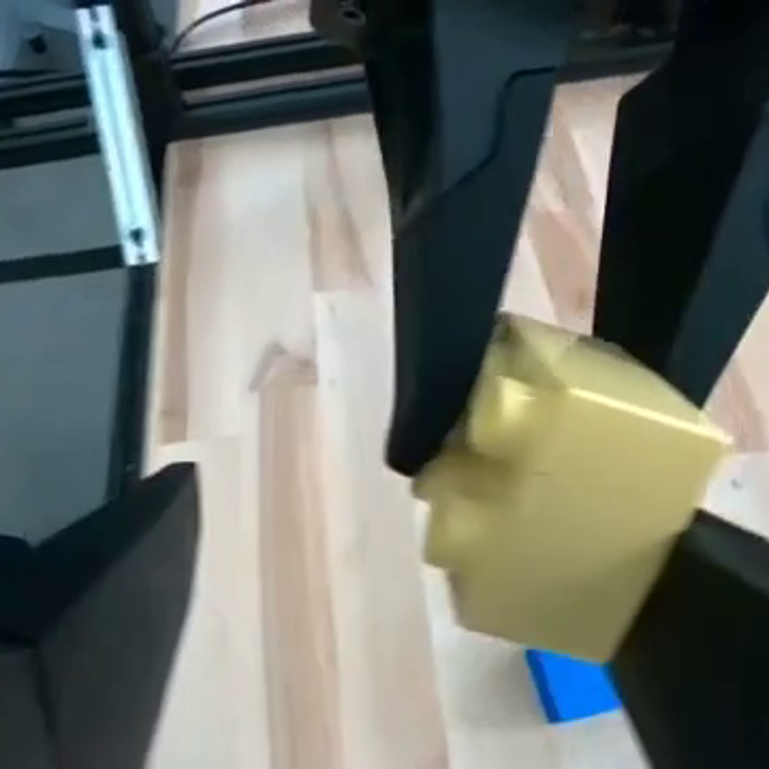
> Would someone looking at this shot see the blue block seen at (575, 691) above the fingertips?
No
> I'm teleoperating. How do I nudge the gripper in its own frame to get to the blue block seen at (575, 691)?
Right by 8.4 cm, then down by 15.1 cm, then forward by 11.2 cm
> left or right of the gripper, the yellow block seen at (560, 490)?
Right
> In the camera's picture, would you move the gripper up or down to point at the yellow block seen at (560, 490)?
Up
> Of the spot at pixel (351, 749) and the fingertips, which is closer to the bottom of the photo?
The spot at pixel (351, 749)
